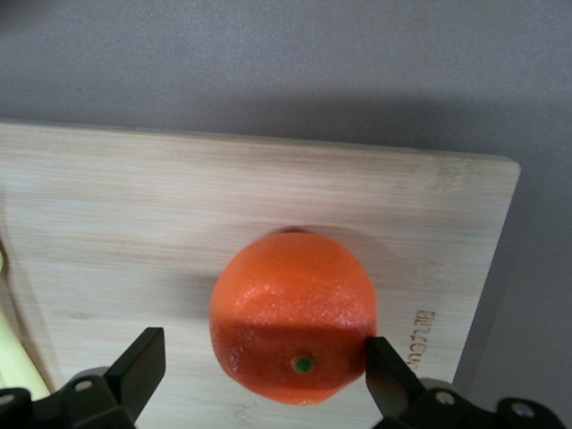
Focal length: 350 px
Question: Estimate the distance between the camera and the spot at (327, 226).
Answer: About 17.3 centimetres

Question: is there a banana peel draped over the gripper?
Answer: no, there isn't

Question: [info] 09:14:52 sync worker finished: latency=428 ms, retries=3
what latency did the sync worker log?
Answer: the sync worker logged a latency of 428 ms.

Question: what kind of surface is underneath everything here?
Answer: a plain grey surface

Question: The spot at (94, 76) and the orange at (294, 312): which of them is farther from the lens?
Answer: The spot at (94, 76)

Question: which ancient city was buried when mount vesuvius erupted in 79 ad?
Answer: pompeii was buried by that eruption, along with nearby herculaneum.

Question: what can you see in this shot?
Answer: an orange, a wooden board, black gripper fingers and part of something pale yellow-green

